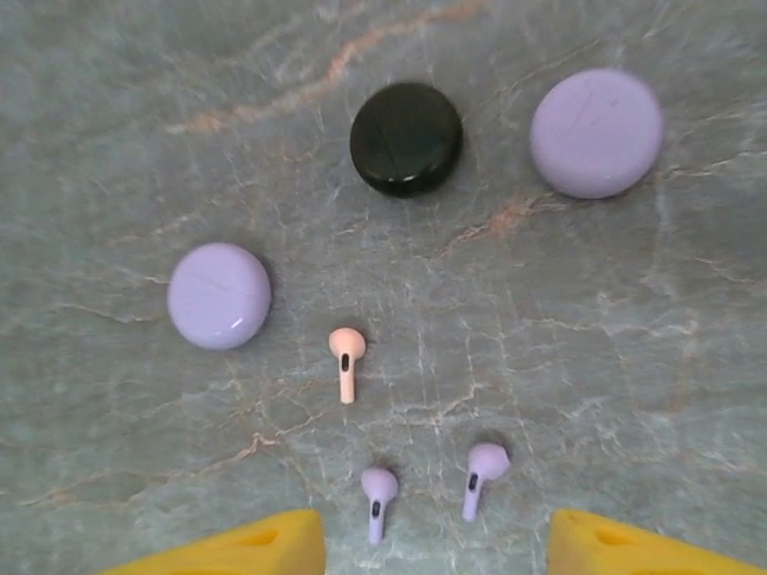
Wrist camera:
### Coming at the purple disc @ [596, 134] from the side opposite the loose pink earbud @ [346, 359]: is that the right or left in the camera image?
right

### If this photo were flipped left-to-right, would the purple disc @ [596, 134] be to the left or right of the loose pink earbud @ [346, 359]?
left

